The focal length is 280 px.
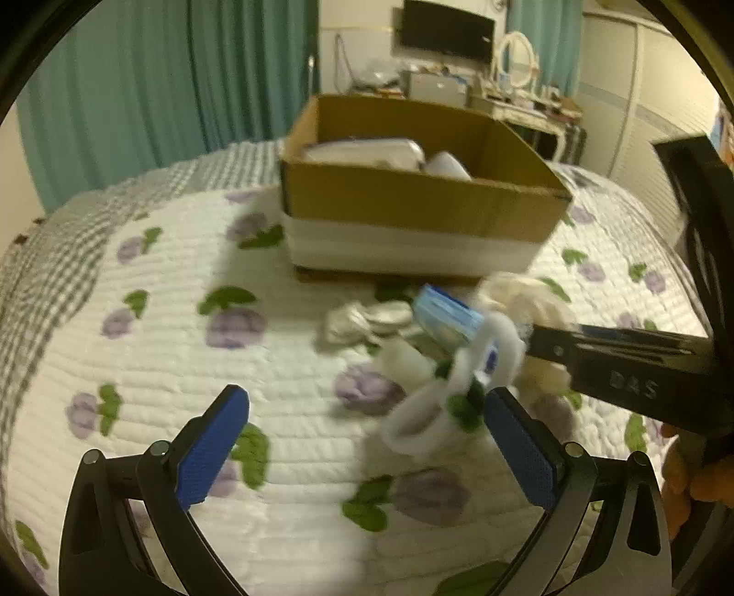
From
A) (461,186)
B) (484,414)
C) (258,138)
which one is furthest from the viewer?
(258,138)

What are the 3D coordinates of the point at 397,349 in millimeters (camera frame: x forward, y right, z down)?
(149, 17, 22)

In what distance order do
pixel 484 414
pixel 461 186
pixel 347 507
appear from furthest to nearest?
pixel 461 186 > pixel 347 507 > pixel 484 414

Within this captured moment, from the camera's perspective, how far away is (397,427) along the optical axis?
0.136 m

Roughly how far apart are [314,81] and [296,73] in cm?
15.3

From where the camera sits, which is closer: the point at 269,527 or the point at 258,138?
the point at 269,527

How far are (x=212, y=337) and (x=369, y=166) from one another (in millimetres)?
165

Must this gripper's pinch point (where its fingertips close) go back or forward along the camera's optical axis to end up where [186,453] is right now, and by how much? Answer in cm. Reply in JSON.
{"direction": "back", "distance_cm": 6.9}

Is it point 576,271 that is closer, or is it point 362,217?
point 362,217

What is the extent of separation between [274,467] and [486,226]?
0.208 metres

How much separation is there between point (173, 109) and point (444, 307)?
6.318 feet

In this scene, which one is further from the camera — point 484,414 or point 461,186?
point 461,186

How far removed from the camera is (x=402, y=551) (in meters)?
0.108

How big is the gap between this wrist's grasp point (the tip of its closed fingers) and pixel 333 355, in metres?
0.065

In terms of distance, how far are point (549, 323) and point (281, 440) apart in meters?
0.176

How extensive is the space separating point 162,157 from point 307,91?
1105 millimetres

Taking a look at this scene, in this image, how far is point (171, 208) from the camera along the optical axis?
0.950 feet

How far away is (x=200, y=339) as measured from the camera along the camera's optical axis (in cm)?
19.3

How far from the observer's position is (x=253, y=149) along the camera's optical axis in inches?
16.44

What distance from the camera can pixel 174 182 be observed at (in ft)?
1.194

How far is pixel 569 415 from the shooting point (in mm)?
162

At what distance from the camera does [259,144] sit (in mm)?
431

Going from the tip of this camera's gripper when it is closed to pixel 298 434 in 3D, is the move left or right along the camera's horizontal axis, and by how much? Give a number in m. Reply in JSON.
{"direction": "left", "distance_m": 0.039}

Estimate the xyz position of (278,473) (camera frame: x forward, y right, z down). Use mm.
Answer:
(141, -50, 96)

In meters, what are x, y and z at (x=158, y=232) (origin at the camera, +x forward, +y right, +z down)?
(0.263, -0.245, -0.090)

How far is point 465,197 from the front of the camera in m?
0.160

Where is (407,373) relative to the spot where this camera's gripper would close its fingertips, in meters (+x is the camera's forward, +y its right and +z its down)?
(0.016, 0.023, 0.000)
